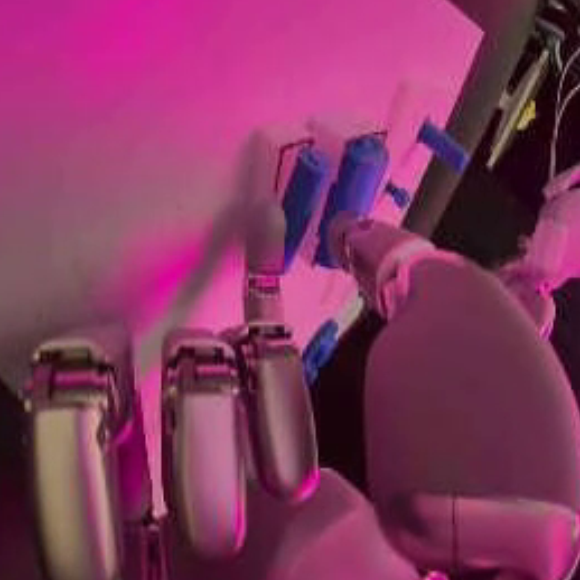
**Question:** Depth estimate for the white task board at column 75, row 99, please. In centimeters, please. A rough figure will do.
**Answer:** Around 6 cm

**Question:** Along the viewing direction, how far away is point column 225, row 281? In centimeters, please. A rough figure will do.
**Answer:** Around 15 cm

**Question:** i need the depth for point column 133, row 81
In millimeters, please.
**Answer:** Around 69 mm

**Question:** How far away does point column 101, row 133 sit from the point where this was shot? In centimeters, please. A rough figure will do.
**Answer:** Around 7 cm

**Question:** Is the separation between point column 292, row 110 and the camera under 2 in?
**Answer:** No

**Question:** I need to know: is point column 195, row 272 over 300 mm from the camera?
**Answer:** No

